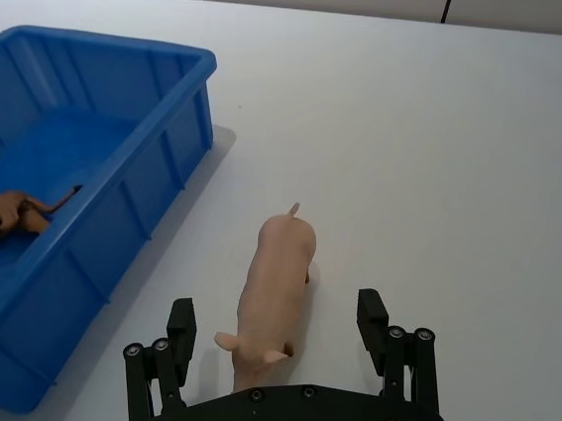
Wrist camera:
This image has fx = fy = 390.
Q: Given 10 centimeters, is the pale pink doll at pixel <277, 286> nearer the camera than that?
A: no
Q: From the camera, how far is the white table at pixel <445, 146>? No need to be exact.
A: That's 32 centimeters.
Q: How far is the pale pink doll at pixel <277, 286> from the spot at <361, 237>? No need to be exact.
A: approx 10 centimeters
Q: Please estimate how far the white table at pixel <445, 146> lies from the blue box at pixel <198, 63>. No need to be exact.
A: I get 20 centimeters.
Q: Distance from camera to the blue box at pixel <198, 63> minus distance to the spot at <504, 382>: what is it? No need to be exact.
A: By about 6 centimeters.
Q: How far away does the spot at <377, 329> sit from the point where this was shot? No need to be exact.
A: Depth: 16 centimeters.
